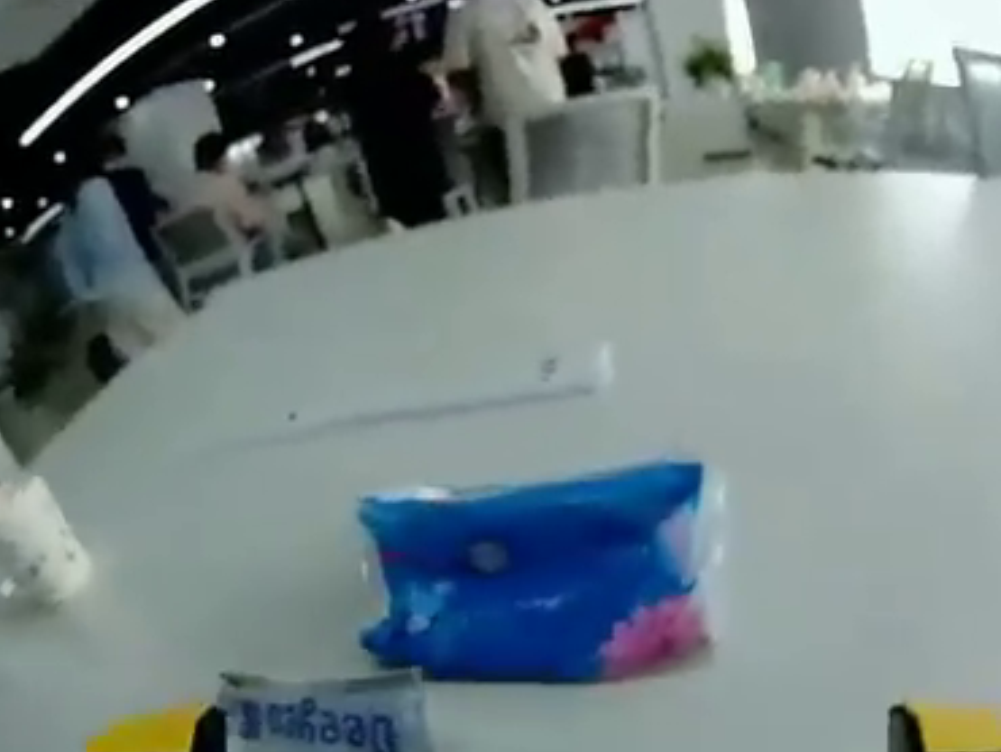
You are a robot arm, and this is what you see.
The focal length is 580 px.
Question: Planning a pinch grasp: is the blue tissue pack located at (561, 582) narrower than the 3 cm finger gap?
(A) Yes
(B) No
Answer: B

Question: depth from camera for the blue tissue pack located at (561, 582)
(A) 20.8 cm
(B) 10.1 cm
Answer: A

